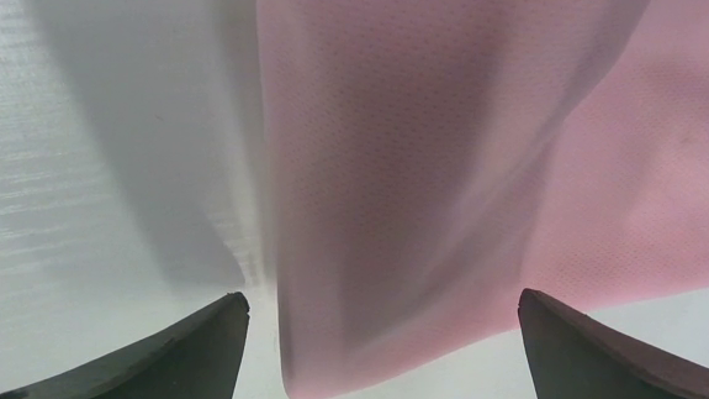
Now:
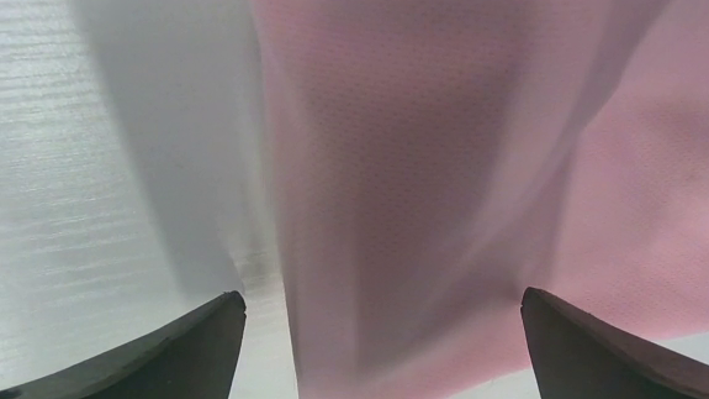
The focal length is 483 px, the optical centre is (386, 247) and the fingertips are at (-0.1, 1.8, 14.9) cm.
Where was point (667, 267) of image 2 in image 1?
[653, 226]
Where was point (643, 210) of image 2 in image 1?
[635, 173]
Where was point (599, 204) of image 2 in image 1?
[595, 162]
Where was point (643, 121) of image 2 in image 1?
[646, 81]
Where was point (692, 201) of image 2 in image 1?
[683, 165]
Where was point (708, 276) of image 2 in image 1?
[690, 238]
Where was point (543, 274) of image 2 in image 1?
[533, 240]
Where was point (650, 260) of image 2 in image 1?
[637, 222]
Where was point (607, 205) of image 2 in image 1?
[602, 163]
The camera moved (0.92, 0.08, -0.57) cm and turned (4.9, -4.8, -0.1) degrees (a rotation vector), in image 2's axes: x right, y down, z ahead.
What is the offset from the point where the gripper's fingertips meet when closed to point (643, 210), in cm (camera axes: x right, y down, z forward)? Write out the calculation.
Match in image 1: (635, 173)
Lens distortion: small
Corrected for the turn = (635, 173) rotated by (-4.9, 4.8, 0.1) degrees = (686, 213)
Disparity in x = 686 - 643 = 43 px
Pixels from centre = 686 - 386 = 300 px
Depth = (focal length × move right - pixels from centre × move ahead) / disparity = (483 × 0.92 - 300 × (-0.57)) / 43 = (444.36 - (-171)) / 43 = 615.36 / 43 = 14.3 cm
Right of the camera = (x - centre x) × depth / focal length = (643 - 386) × 14.3 / 483 = 7.6 cm
Down from the camera = (y - centre y) × depth / focal length = (210 - 247) × 14.3 / 483 = -1.1 cm
Offset = (right, down, depth) - fingertips = (7.6, -1.1, 14.3) - (-0.1, 1.8, 14.9) = (7.7, -2.9, -0.6) cm
Between the fingers? no
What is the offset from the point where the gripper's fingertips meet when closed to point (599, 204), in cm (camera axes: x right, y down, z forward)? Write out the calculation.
Match in image 1: (595, 162)
Lens distortion: small
Corrected for the turn = (595, 162) rotated by (-4.9, 4.8, 0.1) degrees = (642, 202)
Disparity in x = 642 - 599 = 43 px
Pixels from centre = 642 - 386 = 256 px
Depth = (focal length × move right - pixels from centre × move ahead) / disparity = (483 × 0.92 - 256 × (-0.57)) / 43 = (444.36 - (-145.92)) / 43 = 590.28 / 43 = 13.7 cm
Right of the camera = (x - centre x) × depth / focal length = (599 - 386) × 13.7 / 483 = 6.0 cm
Down from the camera = (y - centre y) × depth / focal length = (204 - 247) × 13.7 / 483 = -1.2 cm
Offset = (right, down, depth) - fingertips = (6.0, -1.2, 13.7) - (-0.1, 1.8, 14.9) = (6.1, -3.0, -1.2) cm
Between the fingers? no
